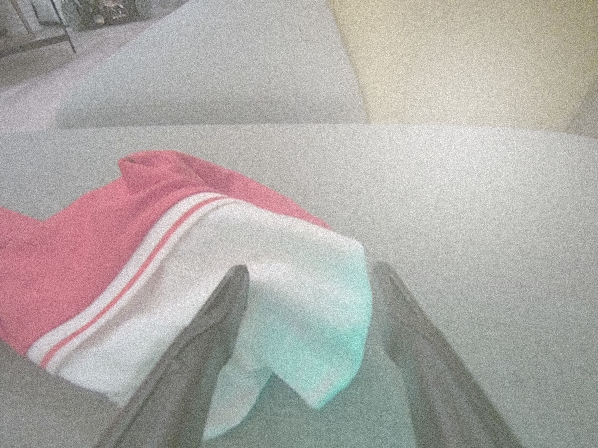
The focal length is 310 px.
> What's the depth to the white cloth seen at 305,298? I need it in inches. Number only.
4.6
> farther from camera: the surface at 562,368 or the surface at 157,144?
surface at 157,144
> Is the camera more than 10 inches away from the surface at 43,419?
Nope.
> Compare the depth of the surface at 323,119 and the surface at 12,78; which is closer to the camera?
surface at 323,119
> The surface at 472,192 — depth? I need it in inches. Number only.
9.8
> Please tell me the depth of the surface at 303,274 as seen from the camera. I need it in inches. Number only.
4.8
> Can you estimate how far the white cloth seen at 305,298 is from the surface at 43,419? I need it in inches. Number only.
5.5
